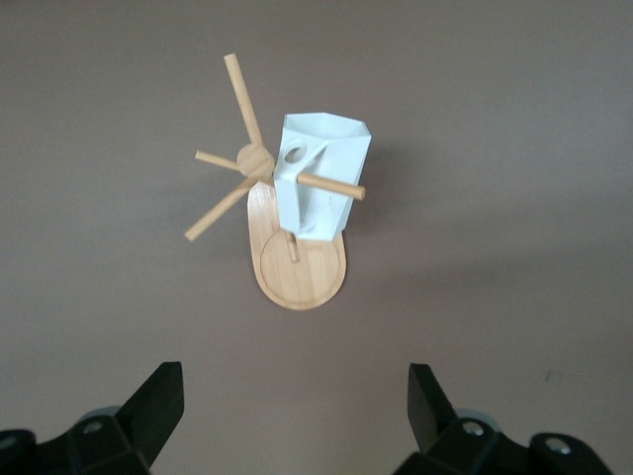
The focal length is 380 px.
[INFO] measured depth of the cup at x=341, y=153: 290 mm.
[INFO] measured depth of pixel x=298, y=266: 572 mm.
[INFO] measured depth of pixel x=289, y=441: 607 mm.
